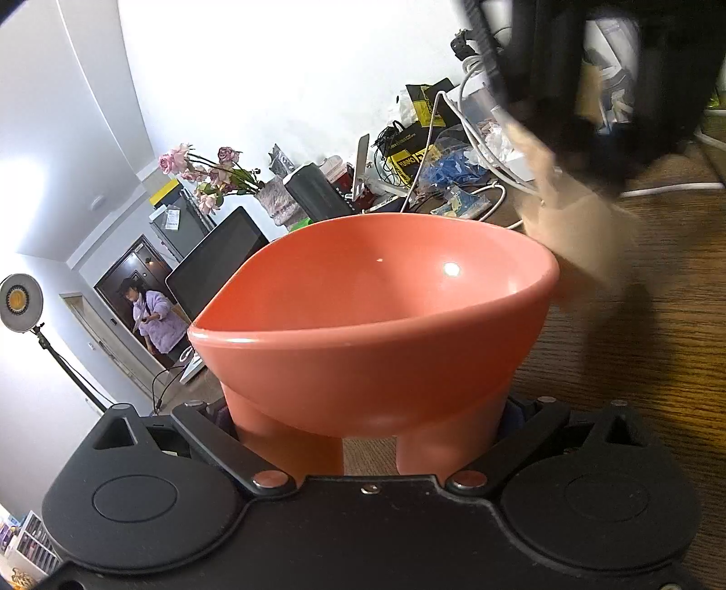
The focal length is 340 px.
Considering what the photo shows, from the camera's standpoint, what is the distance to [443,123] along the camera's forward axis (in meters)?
0.439

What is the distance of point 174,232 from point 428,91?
3084 millimetres

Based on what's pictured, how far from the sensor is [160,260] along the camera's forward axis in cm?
370.8

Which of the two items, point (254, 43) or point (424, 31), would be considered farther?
point (254, 43)

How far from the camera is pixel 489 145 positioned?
36.6 cm

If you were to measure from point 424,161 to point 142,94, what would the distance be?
95.44 inches

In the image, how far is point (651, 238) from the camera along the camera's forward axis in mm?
146

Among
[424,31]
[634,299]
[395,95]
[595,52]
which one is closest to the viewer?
[634,299]

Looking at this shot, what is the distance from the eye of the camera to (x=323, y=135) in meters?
0.832

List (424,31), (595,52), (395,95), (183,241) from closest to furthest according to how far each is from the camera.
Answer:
(595,52) → (424,31) → (395,95) → (183,241)

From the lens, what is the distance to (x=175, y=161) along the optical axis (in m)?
0.816

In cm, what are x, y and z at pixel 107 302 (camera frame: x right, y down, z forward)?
(-346.3, 2.2, 343.8)

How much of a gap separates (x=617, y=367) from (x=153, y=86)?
7.626 feet

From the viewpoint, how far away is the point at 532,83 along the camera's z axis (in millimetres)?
139

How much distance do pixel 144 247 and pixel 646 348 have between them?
467.2 cm

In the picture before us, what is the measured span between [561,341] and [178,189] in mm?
3474

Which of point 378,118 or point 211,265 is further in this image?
point 211,265

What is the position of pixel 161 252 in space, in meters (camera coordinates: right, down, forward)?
(-2.684, -0.616, 3.691)

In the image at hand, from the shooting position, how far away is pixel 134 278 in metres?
3.575

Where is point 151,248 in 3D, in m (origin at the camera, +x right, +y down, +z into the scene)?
(-2.820, -0.664, 3.634)

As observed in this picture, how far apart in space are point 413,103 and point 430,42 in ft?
0.472

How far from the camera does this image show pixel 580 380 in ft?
0.423
